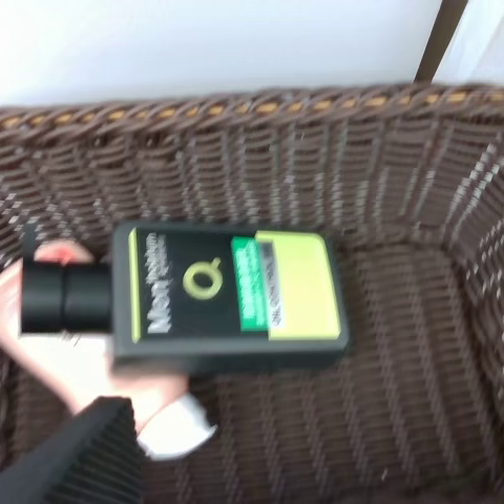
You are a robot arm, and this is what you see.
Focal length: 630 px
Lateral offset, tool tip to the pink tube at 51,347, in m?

left by 0.12 meters

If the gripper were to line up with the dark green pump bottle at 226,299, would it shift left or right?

left

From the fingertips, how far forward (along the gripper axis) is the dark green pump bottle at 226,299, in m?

0.14 meters

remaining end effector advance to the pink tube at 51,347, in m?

0.14 meters

